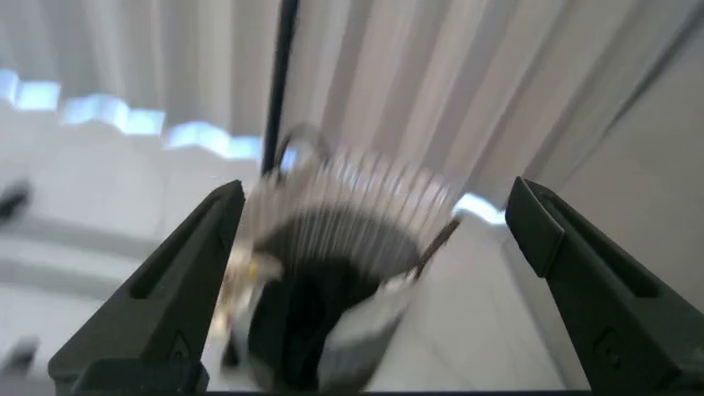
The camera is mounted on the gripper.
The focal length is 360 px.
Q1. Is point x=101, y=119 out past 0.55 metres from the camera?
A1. yes

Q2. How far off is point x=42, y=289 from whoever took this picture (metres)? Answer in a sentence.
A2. The z-distance from the camera to point x=42, y=289 is 0.817 metres.

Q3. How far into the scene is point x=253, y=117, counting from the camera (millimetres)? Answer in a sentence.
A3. Looking through the camera, point x=253, y=117 is about 1300 millimetres away.

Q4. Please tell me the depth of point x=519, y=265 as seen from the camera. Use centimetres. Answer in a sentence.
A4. Measured from the camera, point x=519, y=265 is 130.1 centimetres away.

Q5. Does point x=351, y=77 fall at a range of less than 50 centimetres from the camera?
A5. no

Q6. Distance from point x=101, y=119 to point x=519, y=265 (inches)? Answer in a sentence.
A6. The straight-line distance between point x=519, y=265 and point x=101, y=119 is 64.8 inches.

